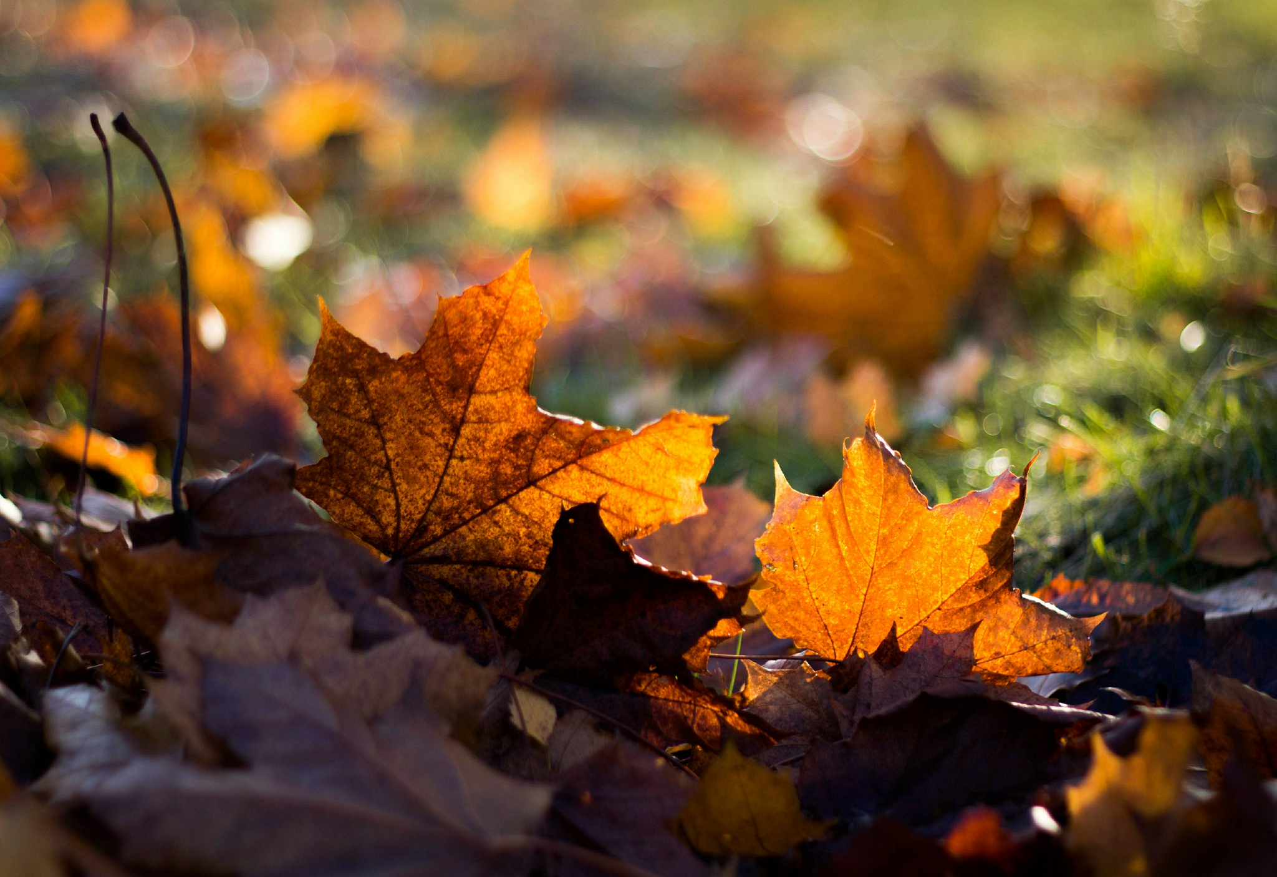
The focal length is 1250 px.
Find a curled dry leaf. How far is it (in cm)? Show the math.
Location: (477, 458)
Edge pixels: (313, 416), (704, 508)
Span in the image = √((704 - 313)² + (508 - 416)²) = 402 px
Actual span ≈ 10.5 cm
Distance from the camera = focal length · actual span / span in the image = 1250 · 10.5 / 402 = 32.6 cm
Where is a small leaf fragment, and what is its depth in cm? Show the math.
Location: (746, 809)
Edge pixels: (688, 801), (832, 825)
Span in the image = √((832 - 688)² + (825 - 801)²) = 146 px
Actual span ≈ 3.2 cm
Distance from the camera = focal length · actual span / span in the image = 1250 · 3.2 / 146 = 27.4 cm
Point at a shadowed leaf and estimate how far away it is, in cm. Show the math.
Location: (618, 610)
Edge pixels: (534, 595), (738, 631)
Span in the image = √((738 - 534)² + (631 - 595)²) = 207 px
Actual span ≈ 5.3 cm
Distance from the camera = focal length · actual span / span in the image = 1250 · 5.3 / 207 = 32.0 cm
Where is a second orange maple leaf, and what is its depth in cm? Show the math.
Location: (907, 568)
Edge pixels: (769, 525), (1093, 624)
Span in the image = √((1093 - 769)² + (624 - 525)²) = 339 px
Actual span ≈ 8.9 cm
Distance from the camera = focal length · actual span / span in the image = 1250 · 8.9 / 339 = 32.8 cm
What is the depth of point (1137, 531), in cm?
46.1
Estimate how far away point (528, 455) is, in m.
0.327
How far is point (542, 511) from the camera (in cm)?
33.2
